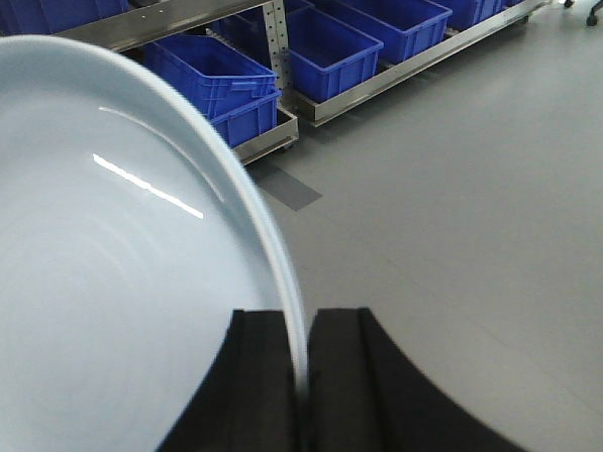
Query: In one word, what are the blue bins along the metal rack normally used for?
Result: Storage
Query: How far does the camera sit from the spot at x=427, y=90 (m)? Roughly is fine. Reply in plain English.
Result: Around 2.4 metres.
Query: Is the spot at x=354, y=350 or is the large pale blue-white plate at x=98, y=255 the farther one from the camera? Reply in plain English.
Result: The large pale blue-white plate at x=98, y=255 sits farther back.
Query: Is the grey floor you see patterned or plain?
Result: Mostly plain
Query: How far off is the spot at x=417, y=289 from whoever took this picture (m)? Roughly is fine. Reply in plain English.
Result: About 1.5 metres from the camera.
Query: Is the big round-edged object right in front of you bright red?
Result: No, it's pale bluish-white
